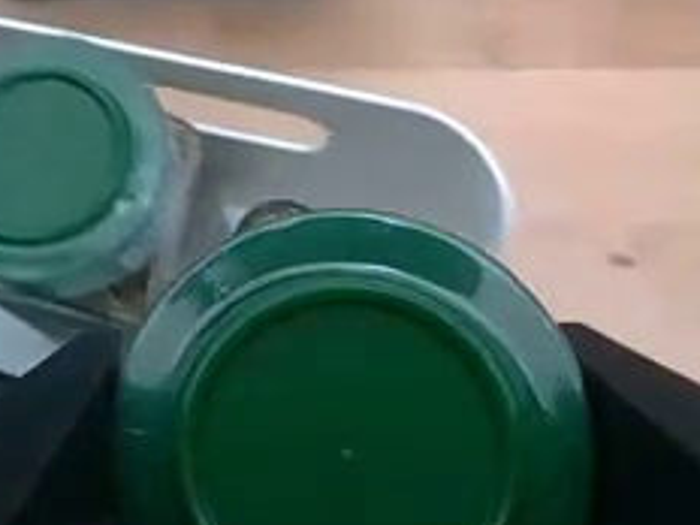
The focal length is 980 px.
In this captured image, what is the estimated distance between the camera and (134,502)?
8.8 cm

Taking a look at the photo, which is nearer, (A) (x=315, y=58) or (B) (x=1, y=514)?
(B) (x=1, y=514)

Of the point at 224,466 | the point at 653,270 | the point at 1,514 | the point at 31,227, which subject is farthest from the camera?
the point at 653,270

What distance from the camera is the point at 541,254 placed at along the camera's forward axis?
0.275 meters

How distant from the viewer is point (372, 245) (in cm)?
9.1

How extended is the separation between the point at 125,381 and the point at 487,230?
121 mm

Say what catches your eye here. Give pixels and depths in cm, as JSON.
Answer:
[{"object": "green lid", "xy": [357, 454], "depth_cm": 8.8}, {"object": "white dish", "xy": [417, 146], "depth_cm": 21.0}]

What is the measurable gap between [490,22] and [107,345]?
218 millimetres

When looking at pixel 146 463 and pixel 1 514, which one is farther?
pixel 146 463

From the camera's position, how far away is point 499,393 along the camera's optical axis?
8.8 centimetres

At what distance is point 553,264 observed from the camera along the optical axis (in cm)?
27.4

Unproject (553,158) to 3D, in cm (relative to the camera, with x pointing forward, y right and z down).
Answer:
(28.1, 5.6, -2.9)

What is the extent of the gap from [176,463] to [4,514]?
0.93 inches

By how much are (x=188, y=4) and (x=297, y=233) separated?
21.6cm

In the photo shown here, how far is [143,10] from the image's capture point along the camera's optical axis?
28.7cm

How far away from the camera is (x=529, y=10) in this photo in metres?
0.291

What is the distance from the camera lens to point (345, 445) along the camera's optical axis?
0.088 m

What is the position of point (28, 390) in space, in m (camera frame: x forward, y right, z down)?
(0.085, -0.029, 0.011)
